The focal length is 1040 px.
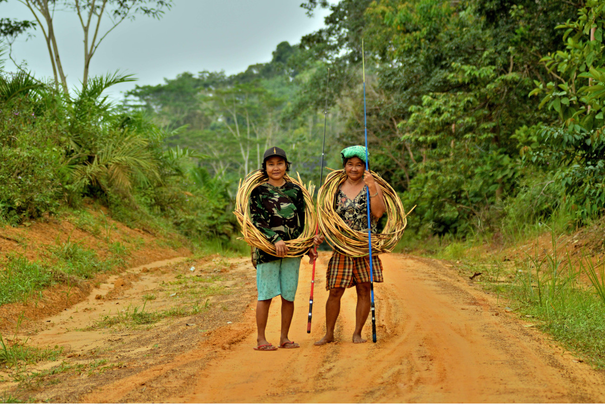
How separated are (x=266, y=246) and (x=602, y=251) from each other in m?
7.86

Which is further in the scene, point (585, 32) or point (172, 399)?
point (585, 32)

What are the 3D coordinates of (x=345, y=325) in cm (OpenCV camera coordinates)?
(43, 124, 1044)

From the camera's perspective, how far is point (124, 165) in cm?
2414

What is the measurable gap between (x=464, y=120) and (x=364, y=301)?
1682 centimetres

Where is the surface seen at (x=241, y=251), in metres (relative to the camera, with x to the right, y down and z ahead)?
(-1.98, 1.62, 33.84)

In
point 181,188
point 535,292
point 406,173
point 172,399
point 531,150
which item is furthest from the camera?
point 406,173

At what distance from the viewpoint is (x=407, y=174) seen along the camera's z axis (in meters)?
41.2

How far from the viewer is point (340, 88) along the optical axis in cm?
4450

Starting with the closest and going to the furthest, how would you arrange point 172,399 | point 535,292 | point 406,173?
point 172,399, point 535,292, point 406,173

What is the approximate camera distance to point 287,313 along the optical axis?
8.98m

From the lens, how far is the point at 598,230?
16.2m

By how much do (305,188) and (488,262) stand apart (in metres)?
10.9

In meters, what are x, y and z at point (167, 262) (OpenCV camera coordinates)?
(-2.84, 1.28, 21.84)

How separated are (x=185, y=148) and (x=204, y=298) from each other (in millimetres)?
16576

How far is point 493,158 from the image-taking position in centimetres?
2680

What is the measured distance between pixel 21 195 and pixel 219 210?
57.8 ft

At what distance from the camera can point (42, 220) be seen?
18.3 m

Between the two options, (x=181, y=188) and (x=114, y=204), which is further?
(x=181, y=188)

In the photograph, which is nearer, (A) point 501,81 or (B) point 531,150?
(B) point 531,150

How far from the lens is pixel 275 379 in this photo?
7.14 m

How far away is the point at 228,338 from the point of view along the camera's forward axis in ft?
31.3

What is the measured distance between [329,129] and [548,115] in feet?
167
